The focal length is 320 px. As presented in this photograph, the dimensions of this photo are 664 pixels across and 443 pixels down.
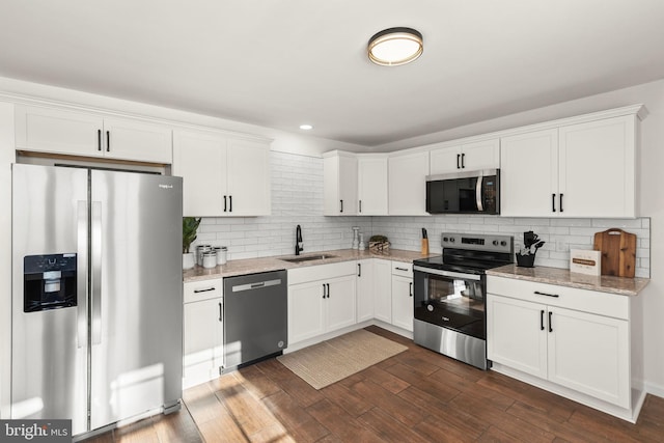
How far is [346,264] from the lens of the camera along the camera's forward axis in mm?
3830

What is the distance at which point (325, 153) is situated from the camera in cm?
440

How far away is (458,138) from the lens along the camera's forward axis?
3895 millimetres

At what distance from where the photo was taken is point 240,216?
11.4ft

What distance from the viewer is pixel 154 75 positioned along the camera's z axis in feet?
7.78

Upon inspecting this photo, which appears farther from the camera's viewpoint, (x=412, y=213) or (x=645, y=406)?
(x=412, y=213)

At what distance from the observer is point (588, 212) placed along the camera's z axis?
264cm

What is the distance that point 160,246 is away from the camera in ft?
7.73

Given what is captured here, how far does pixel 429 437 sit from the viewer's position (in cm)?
213

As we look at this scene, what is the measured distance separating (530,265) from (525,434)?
151 centimetres

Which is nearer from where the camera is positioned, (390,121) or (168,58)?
(168,58)

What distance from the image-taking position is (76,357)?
206 cm

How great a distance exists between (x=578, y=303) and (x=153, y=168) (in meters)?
3.84

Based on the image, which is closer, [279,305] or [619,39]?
[619,39]

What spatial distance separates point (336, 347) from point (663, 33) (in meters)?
3.58

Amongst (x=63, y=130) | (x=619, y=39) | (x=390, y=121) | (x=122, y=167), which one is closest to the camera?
(x=619, y=39)

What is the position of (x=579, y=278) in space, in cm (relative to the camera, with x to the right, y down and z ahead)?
(203, 47, 260)

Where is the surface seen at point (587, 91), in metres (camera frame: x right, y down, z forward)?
(2.21, -1.12, 2.74)

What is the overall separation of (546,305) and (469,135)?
2092 mm

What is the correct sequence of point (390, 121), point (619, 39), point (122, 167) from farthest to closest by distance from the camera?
point (390, 121), point (122, 167), point (619, 39)

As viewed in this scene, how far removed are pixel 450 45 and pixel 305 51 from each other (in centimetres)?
91

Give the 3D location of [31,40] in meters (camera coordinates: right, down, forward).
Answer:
(-1.80, -1.08, 1.90)

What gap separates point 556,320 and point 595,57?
1948 millimetres
